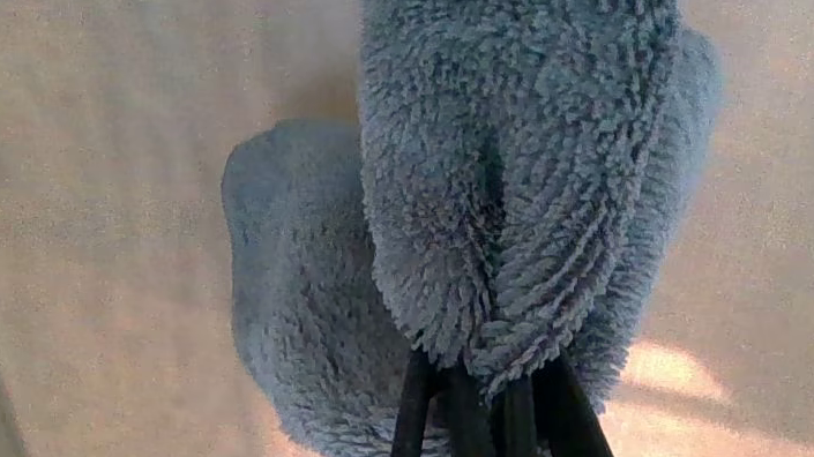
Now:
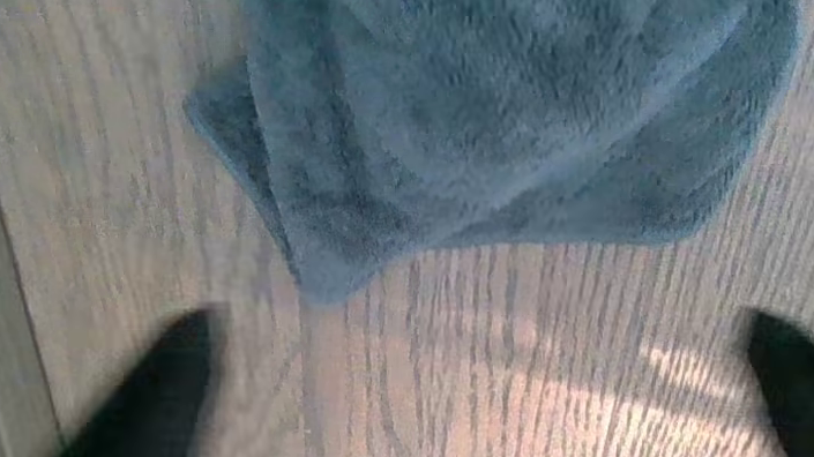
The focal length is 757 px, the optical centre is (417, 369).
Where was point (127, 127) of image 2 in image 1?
[36, 151]
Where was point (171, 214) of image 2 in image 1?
[83, 225]
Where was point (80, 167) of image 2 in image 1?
out of view
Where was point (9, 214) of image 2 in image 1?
out of view
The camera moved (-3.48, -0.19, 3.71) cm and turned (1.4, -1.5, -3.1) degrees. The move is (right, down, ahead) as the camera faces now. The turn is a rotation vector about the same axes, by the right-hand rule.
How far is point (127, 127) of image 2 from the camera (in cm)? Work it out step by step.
Same point in image 1: (36, 151)
Lens distortion: small
Without the rotation = (36, 151) rotated by (-1.4, 1.5, 3.1) degrees = (75, 154)
Disparity in x = 75 - 127 = -52 px
Pixels from centre = 75 - 417 = -342 px
Depth = (focal length × move right - pixels from centre × move ahead) / disparity = (757 × (-3.48) - (-342) × 3.71) / (-52) = (-2634.36 - (-1268.82)) / (-52) = -1365.54 / (-52) = 26.3 cm
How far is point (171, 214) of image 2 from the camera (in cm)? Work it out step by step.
Same point in image 1: (83, 225)
Lens distortion: small
Without the rotation = (83, 225) rotated by (-1.4, 1.5, 3.1) degrees = (115, 229)
Disparity in x = 115 - 171 = -56 px
Pixels from centre = 115 - 417 = -302 px
Depth = (focal length × move right - pixels from centre × move ahead) / disparity = (757 × (-3.48) - (-302) × 3.71) / (-56) = (-2634.36 - (-1120.42)) / (-56) = -1513.94 / (-56) = 27.0 cm
